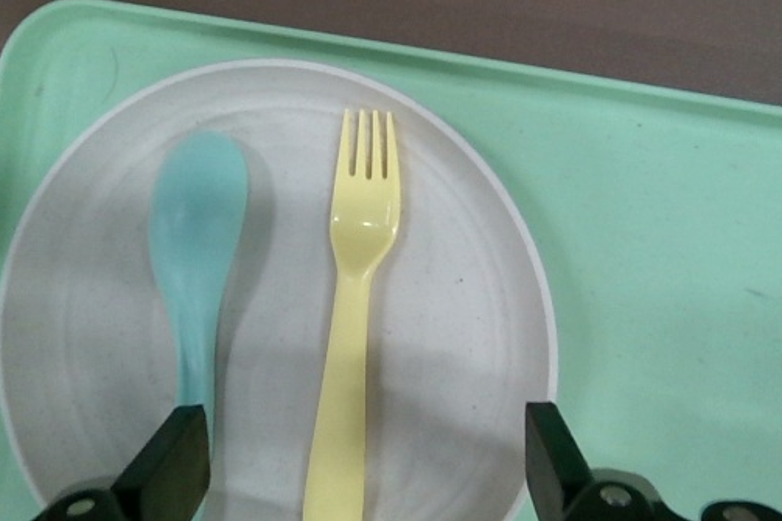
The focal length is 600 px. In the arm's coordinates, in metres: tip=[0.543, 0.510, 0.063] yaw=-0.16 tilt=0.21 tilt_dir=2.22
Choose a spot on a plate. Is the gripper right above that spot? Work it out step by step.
Plate: pixel (467, 276)
Where the gripper would land: (399, 369)
Gap right in the image ≈ 0.025 m
Gap up in the image ≈ 0.034 m
Image right, in the arm's axes = (cos(yaw), sin(yaw)) = (cos(-0.16), sin(-0.16)) = (0.987, -0.159)
Image up, in the arm's axes = (-sin(yaw), cos(yaw)) = (0.159, 0.987)
Move = gap right * image right + gap up * image up = 0.025 * (0.987, -0.159) + 0.034 * (0.159, 0.987) = (0.030, 0.030) m
Goal = tip + move = (0.543, 0.510) + (0.030, 0.030) = (0.573, 0.540) m
Distance to move = sqrt(0.030^2 + 0.030^2) = 0.042 m
Lined up (within 0.02 m)? 0.042 >= 0.02, so no
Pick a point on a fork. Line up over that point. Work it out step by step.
Fork: pixel (347, 341)
Where the gripper would land: (399, 369)
Gap right in the image ≈ -0.018 m
Gap up in the image ≈ 0.012 m
Image right, in the arm's axes = (cos(yaw), sin(yaw)) = (cos(-0.16), sin(-0.16)) = (0.987, -0.159)
Image up, in the arm's axes = (-sin(yaw), cos(yaw)) = (0.159, 0.987)
Move = gap right * image right + gap up * image up = -0.018 * (0.987, -0.159) + 0.012 * (0.159, 0.987) = (-0.016, 0.015) m
Goal = tip + move = (0.543, 0.510) + (-0.016, 0.015) = (0.527, 0.525) m
Distance to move = sqrt((-0.016)^2 + 0.015^2) = 0.022 m
Lined up before moving (within 0.02 m)? 0.022 >= 0.02, so no
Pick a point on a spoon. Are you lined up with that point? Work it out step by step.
Spoon: pixel (196, 248)
Where the gripper would land: (399, 369)
Gap right in the image ≈ -0.069 m
Gap up in the image ≈ 0.047 m
Image right, in the arm's axes = (cos(yaw), sin(yaw)) = (cos(-0.16), sin(-0.16)) = (0.987, -0.159)
Image up, in the arm's axes = (-sin(yaw), cos(yaw)) = (0.159, 0.987)
Move = gap right * image right + gap up * image up = -0.069 * (0.987, -0.159) + 0.047 * (0.159, 0.987) = (-0.061, 0.057) m
Goal = tip + move = (0.543, 0.510) + (-0.061, 0.057) = (0.482, 0.567) m
Distance to move = sqrt((-0.061)^2 + 0.057^2) = 0.083 m
Lined up (within 0.02 m)? 0.083 >= 0.02, so no
